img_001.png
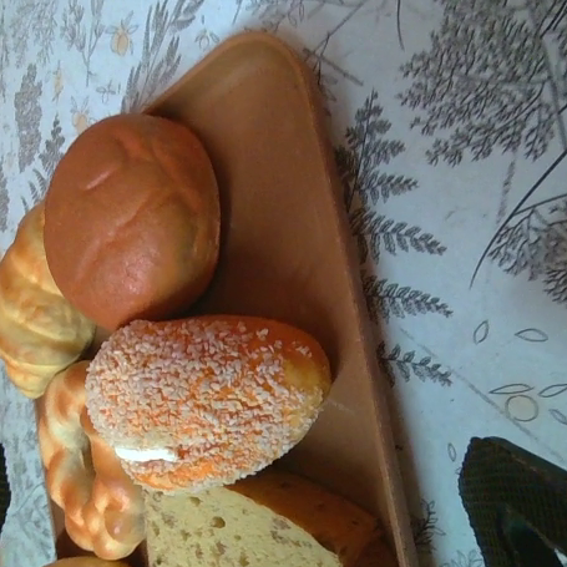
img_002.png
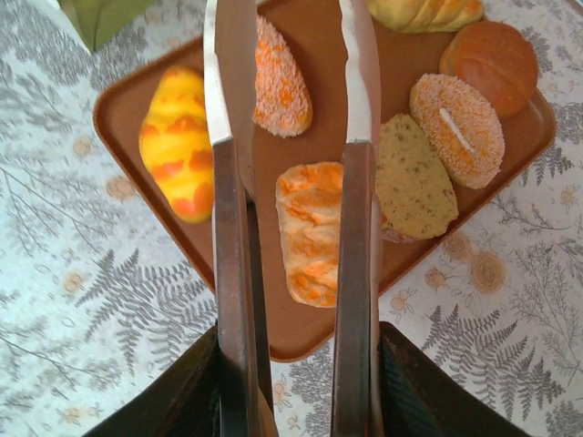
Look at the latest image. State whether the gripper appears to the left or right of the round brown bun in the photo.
left
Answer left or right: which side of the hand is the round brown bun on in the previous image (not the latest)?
left
